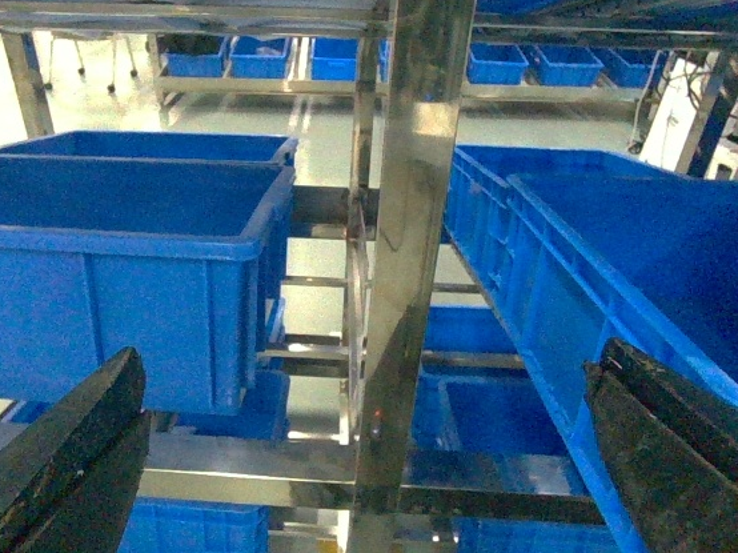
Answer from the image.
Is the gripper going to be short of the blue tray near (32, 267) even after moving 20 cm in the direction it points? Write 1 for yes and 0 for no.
1
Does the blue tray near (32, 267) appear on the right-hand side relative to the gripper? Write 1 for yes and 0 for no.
0
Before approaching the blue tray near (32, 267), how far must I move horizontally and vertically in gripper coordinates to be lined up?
24.4 cm to the left and 16.9 cm down
